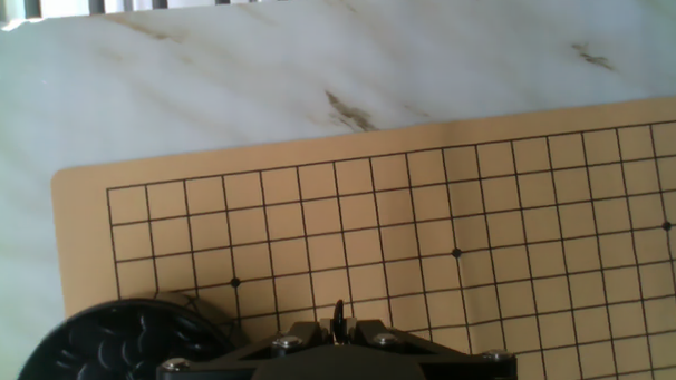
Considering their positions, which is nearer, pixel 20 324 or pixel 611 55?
pixel 20 324

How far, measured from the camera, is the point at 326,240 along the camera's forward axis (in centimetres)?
32.1

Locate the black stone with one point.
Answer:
(338, 313)

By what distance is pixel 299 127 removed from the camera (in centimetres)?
32.5

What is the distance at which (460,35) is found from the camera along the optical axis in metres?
0.33

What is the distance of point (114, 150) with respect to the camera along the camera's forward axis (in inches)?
12.60

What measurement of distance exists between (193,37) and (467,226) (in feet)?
0.70

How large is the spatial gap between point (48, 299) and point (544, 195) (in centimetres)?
32.0

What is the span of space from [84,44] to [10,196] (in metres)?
0.10

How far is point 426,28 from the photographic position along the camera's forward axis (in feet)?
1.09

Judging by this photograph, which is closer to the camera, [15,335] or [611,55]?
[15,335]

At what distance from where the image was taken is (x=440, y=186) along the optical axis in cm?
32.6

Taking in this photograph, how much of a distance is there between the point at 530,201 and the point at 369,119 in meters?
0.12

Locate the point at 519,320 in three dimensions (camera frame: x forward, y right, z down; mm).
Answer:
(323, 117, 84)

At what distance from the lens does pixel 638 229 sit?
12.96 inches

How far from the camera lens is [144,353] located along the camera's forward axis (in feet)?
0.91

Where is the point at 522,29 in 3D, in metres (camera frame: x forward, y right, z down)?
(0.334, 0.123, -0.107)
